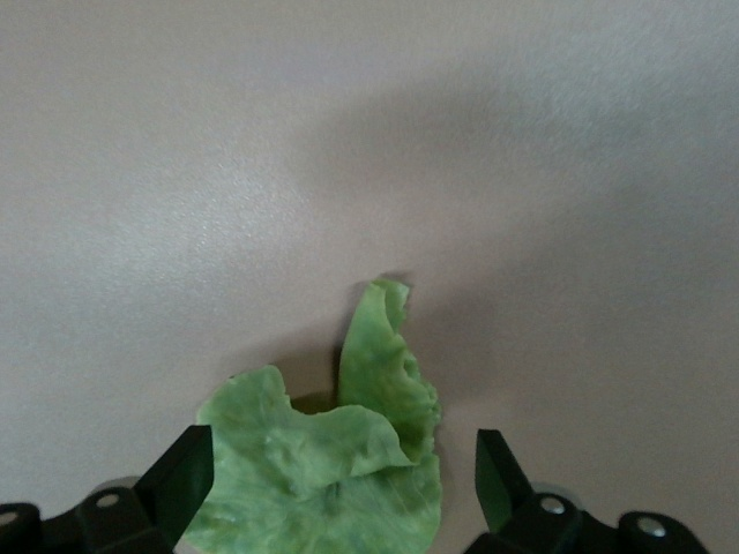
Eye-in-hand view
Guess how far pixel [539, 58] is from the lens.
I'd say 15.0 centimetres.
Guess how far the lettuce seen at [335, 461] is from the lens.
I'd say 16.4 centimetres.
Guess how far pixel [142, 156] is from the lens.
I'd say 15.8 centimetres.
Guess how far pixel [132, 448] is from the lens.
I'd say 18.3 centimetres.
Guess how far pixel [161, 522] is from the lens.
I'd say 11.5 centimetres.
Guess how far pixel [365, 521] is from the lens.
I'd say 18.6 centimetres.
